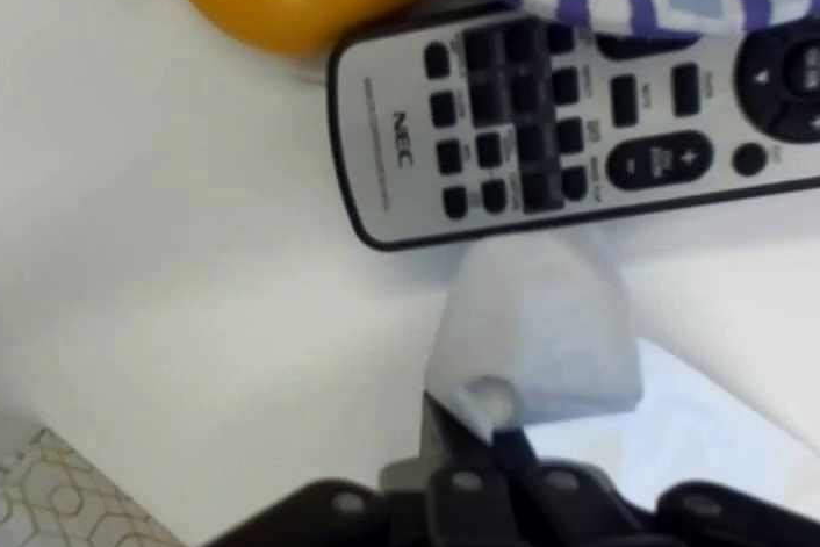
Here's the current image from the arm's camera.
Would you say the white tissue is wider than 58mm? Reply YES or NO. NO
the depth at the white tissue? I'd estimate 155mm.
Quick check: how far is the remote at column 685, row 101 from the white tissue at column 538, row 329? My estimate is 72mm.
